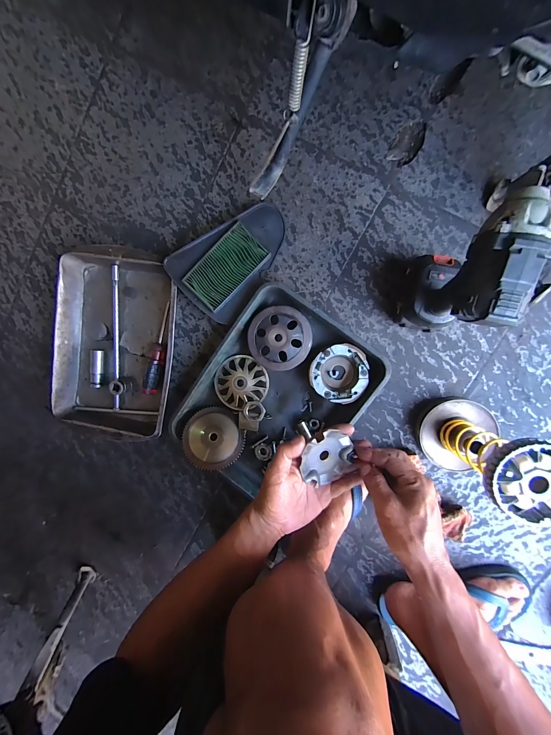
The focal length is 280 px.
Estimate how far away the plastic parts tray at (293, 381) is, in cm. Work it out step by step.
Opposite edges: (333, 319), (223, 475)
Physical size ≈ 35.9 cm
Apparent size = √((333 − 223)² + (475 − 319)²) = 191 px
Depth = focal length × physical size / apparent size = 280 × 35.9 / 191 = 52.6 cm
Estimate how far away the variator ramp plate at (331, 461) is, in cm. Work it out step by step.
Opposite edges: (328, 429), (328, 484)
Physical size ≈ 7.3 cm
Apparent size = 484 − 429 = 55 px
Depth = focal length × physical size / apparent size = 280 × 7.3 / 55 = 37.2 cm
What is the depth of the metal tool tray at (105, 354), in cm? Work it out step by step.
Opposite edges: (119, 247), (107, 431)
Physical size ≈ 37.1 cm
Apparent size = √((119 − 107)² + (431 − 247)²) = 184 px
Depth = focal length × physical size / apparent size = 280 × 37.1 / 184 = 56.5 cm
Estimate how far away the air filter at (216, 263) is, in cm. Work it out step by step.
Opposite edges: (188, 298), (280, 212)
Physical size ≈ 22.9 cm
Apparent size = √((280 − 188)² + (298 − 212)²) = 126 px
Depth = focal length × physical size / apparent size = 280 × 22.9 / 126 = 50.9 cm
